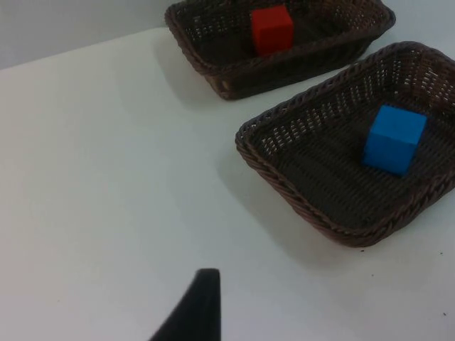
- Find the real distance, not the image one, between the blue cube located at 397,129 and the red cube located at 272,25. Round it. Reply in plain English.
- Between the blue cube located at 397,129 and the red cube located at 272,25, the distance is 9 in.
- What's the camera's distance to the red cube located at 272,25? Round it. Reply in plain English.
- The estimated depth of the red cube located at 272,25 from the camera is 24 in.
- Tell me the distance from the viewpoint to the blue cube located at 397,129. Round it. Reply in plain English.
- In this image, the depth of the blue cube located at 397,129 is roughly 18 in.
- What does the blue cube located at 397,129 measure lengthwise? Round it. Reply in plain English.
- The longest side of the blue cube located at 397,129 is approximately 3 in.
